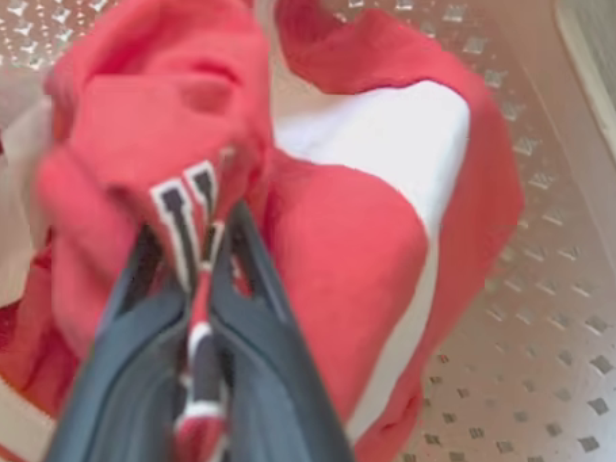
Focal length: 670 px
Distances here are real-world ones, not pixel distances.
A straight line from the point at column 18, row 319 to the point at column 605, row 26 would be 33 centimeters long.
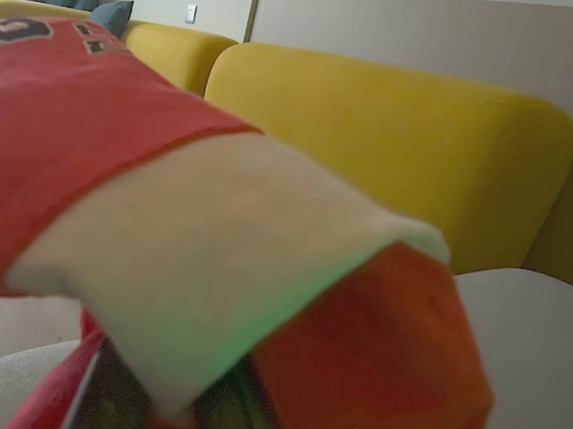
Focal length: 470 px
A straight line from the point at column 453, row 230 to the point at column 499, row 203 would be 9 centimeters long.
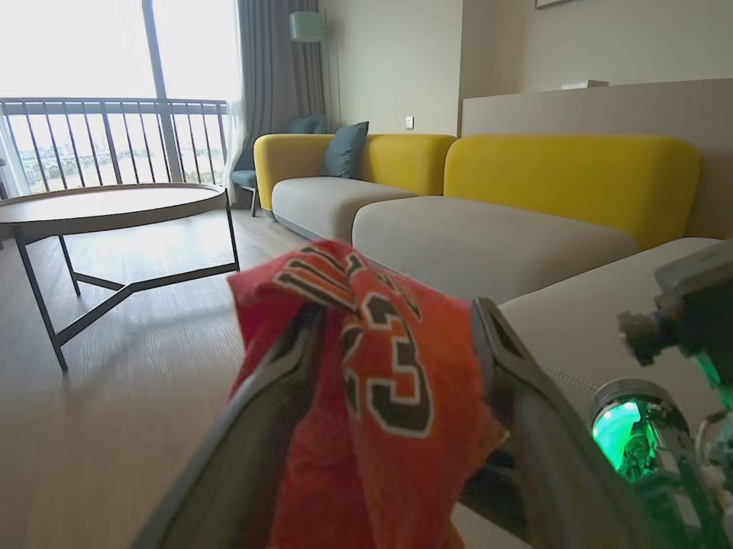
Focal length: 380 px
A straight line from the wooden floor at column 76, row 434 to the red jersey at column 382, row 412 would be 115 centimeters long.
